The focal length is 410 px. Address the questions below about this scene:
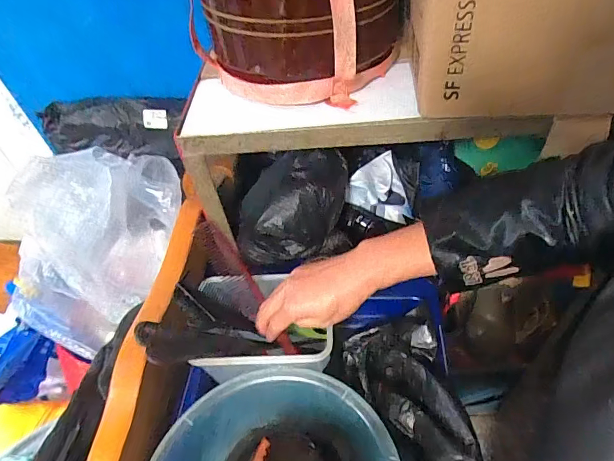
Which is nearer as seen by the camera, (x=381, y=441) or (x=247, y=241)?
(x=381, y=441)

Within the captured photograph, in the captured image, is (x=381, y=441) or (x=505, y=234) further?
(x=381, y=441)

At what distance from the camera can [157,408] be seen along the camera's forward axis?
1.690 ft

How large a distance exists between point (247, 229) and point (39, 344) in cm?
48.9

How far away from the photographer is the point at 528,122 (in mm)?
433

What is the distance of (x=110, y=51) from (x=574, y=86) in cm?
79.1

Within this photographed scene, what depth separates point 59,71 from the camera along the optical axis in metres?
0.831

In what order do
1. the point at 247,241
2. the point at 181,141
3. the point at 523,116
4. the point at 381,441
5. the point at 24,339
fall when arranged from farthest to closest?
the point at 24,339, the point at 247,241, the point at 181,141, the point at 523,116, the point at 381,441

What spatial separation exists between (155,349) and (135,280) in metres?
0.288

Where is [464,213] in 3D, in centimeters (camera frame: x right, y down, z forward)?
(14.6, -1.5, 36.6)

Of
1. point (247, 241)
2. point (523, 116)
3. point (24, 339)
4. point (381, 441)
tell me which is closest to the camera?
point (381, 441)

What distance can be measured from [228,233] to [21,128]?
618 millimetres

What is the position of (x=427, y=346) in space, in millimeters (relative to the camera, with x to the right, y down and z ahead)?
(143, 136, 469)

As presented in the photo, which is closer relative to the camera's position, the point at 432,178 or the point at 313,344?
the point at 313,344

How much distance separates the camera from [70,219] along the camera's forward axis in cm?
58.2

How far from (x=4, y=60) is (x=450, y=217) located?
0.872 m

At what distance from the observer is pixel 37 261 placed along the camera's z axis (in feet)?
2.358

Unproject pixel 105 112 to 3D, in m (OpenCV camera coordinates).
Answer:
(-0.357, -0.211, 0.758)

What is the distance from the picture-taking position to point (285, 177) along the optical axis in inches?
22.39

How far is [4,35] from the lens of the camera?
30.35 inches

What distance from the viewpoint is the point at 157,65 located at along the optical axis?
834mm

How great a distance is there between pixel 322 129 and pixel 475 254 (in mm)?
214

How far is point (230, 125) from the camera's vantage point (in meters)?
0.567
